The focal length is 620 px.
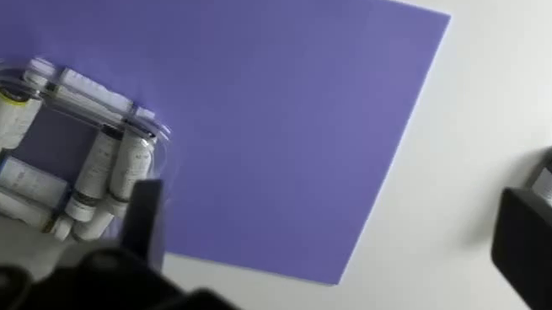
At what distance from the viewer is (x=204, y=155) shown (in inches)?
19.42

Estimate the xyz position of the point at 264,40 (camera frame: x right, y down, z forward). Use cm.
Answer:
(-0.9, -8.3, 44.7)

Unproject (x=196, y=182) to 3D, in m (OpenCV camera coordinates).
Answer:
(-0.066, 0.023, 0.506)

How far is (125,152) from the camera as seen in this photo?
0.441 meters

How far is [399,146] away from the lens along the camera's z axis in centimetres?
50.2

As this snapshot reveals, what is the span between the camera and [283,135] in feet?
1.601

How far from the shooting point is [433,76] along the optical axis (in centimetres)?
47.1

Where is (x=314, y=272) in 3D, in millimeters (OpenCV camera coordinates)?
(34, 106, 565)

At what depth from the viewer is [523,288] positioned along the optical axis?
154 mm

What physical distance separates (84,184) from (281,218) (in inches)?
6.63

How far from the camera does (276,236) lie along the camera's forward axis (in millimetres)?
541

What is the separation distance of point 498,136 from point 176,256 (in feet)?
0.935

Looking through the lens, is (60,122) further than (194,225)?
No

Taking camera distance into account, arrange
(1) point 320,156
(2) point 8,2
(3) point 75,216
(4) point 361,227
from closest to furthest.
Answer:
(2) point 8,2 < (3) point 75,216 < (1) point 320,156 < (4) point 361,227

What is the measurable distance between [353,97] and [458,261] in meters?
0.194

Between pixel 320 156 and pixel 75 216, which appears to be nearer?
pixel 75 216

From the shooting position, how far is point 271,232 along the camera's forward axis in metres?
0.538

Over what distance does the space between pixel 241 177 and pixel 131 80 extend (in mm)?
120

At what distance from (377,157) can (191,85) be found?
0.161 metres

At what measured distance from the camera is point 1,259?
53.9 cm

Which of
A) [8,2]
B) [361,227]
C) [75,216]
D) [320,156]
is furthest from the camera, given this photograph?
[361,227]

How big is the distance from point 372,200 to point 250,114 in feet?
0.427
